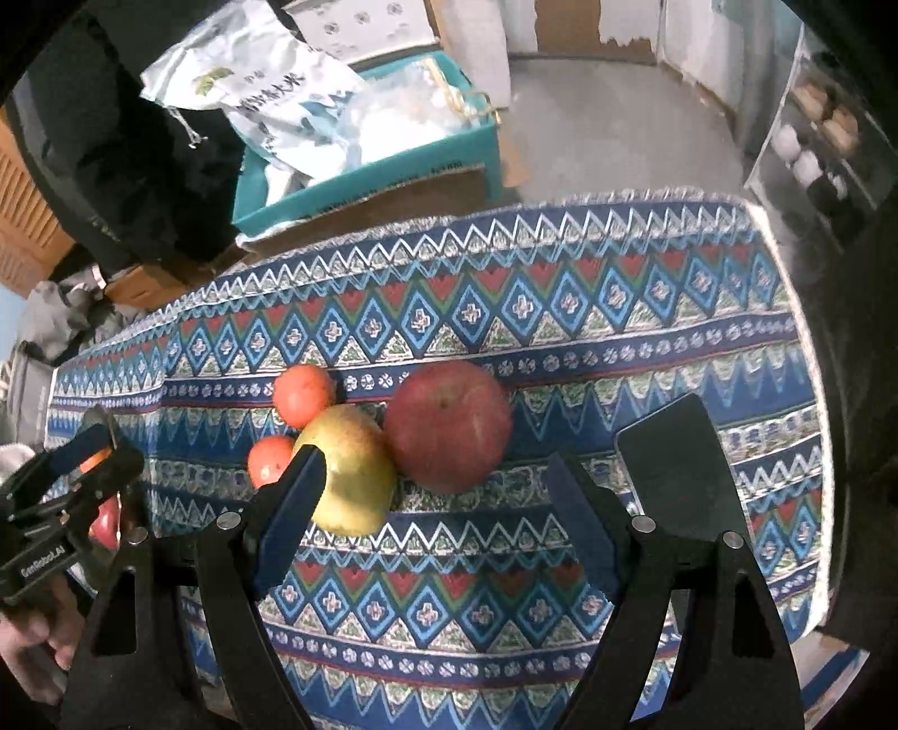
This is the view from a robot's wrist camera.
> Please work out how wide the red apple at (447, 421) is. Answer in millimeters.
67
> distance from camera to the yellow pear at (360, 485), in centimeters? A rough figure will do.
17
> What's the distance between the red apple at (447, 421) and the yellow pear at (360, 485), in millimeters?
57
